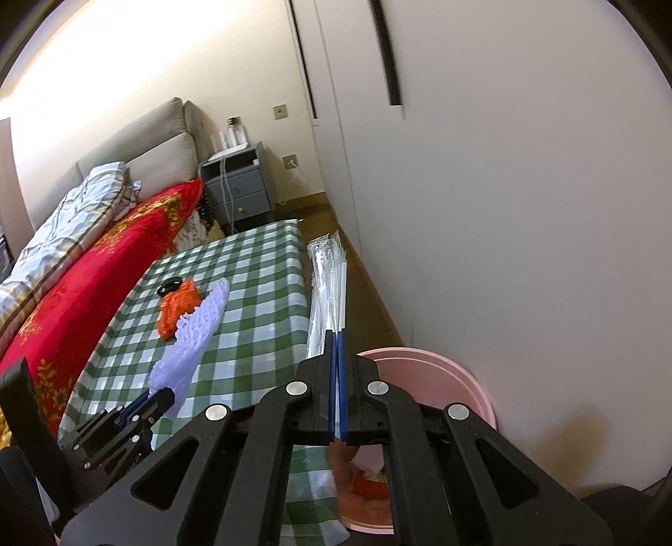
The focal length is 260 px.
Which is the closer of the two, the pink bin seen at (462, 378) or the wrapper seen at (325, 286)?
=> The nearer one is the wrapper.
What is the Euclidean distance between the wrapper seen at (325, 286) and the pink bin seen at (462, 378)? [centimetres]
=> Best guess: 25.4 cm.
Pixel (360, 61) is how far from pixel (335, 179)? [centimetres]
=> Around 70.9 cm.
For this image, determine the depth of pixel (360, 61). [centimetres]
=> The camera is 34.2 cm from pixel (360, 61).
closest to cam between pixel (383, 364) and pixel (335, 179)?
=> Pixel (383, 364), by the look of it.
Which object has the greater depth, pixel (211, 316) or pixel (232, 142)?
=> It would be pixel (232, 142).
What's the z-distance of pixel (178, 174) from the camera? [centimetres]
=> Pixel (178, 174) sits about 110.6 cm away.
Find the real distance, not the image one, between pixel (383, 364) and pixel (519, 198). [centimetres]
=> About 28.0 cm, straight-line.
